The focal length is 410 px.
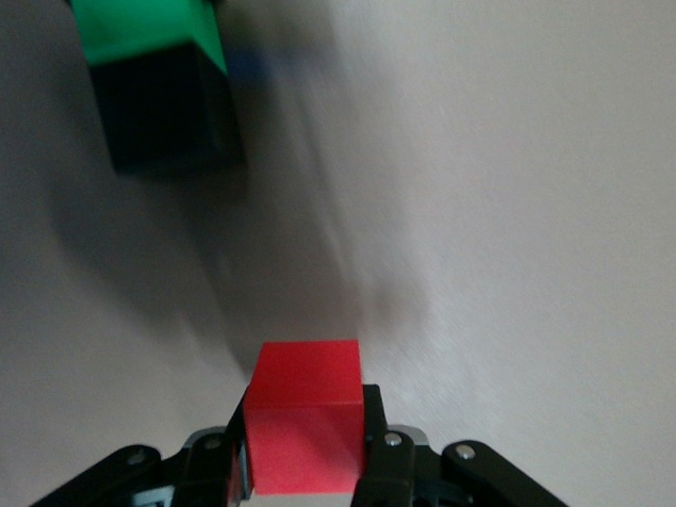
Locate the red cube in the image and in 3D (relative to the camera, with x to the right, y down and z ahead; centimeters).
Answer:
[304, 414], at (-0.9, 4.6, 11.7)

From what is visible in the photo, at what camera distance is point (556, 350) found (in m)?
0.17

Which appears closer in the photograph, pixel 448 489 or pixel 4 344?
pixel 448 489

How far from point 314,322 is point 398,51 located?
113 millimetres

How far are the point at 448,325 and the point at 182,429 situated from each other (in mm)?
124

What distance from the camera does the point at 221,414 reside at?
7.00 inches

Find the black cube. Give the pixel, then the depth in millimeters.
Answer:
(168,104), 123 millimeters

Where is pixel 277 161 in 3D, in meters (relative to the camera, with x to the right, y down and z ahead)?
(-0.024, -0.037, 0.164)

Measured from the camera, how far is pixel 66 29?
158 millimetres

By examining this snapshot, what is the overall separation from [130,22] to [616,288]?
203 mm

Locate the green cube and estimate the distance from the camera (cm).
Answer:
(146, 27), 11.9 cm

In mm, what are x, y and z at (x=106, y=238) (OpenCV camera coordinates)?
(-95, -6, 168)

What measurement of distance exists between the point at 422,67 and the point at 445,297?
9.2cm

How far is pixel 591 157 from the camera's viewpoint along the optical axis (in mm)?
165

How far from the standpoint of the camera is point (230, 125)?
0.491ft

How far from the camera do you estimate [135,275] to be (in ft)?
0.56

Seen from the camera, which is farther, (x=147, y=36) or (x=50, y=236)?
(x=50, y=236)

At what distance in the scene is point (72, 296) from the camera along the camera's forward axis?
0.561 feet

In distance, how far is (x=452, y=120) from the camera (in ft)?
0.53
